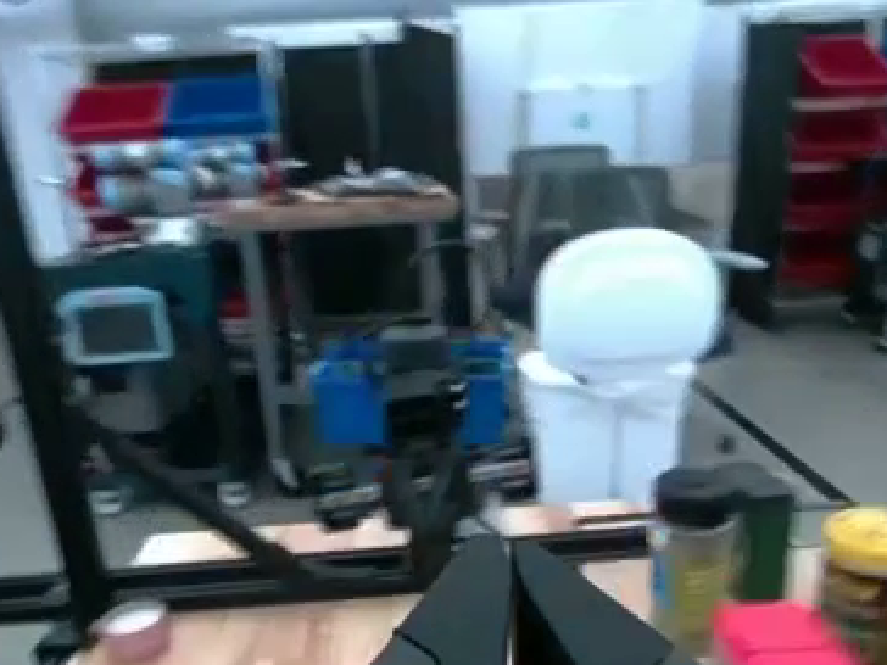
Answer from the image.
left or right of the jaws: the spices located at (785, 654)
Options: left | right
right
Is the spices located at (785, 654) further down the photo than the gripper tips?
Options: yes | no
yes
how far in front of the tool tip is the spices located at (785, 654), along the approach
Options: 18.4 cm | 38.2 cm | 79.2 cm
18.4 cm
